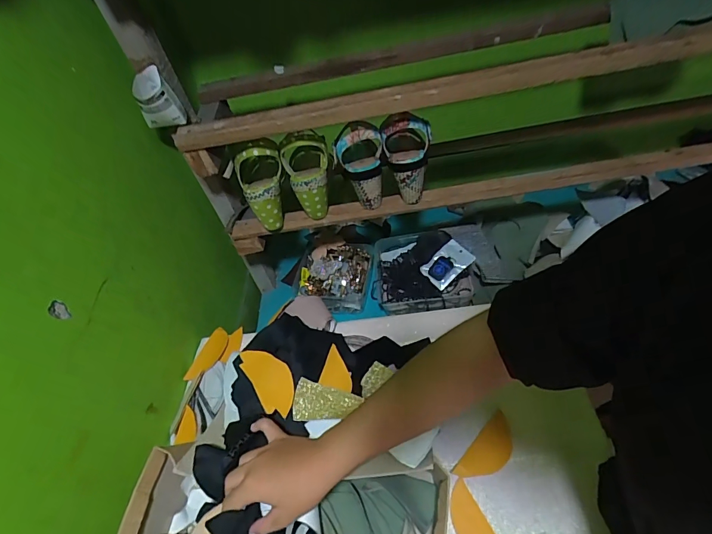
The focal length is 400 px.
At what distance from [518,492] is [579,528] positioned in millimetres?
69

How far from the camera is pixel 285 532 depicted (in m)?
0.39

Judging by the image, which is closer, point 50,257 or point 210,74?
point 50,257

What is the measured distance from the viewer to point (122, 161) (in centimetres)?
59.3

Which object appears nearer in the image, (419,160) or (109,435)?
(109,435)

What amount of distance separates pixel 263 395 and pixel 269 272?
45.7 centimetres

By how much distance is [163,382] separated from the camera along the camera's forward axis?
600 millimetres

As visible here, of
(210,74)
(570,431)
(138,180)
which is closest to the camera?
(570,431)

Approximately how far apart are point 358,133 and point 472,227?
400 mm

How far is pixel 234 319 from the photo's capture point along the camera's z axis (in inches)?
33.55

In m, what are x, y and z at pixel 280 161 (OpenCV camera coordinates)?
(-0.128, -0.179, 0.671)

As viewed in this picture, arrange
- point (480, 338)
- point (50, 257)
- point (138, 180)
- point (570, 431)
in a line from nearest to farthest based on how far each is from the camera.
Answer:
point (480, 338) → point (50, 257) → point (570, 431) → point (138, 180)

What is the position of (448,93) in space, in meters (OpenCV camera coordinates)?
(0.130, -0.243, 0.556)

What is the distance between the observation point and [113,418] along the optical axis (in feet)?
1.58

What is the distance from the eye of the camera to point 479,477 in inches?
19.77

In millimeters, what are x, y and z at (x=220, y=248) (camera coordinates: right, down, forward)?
(-280, -39, 822)

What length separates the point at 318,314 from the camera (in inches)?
25.46

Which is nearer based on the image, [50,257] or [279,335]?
[50,257]

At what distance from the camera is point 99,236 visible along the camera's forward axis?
51.3 cm

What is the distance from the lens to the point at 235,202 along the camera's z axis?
2.564ft

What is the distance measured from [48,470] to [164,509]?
0.528 feet

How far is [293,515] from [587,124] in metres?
0.82

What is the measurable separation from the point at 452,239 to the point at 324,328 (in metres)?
0.36
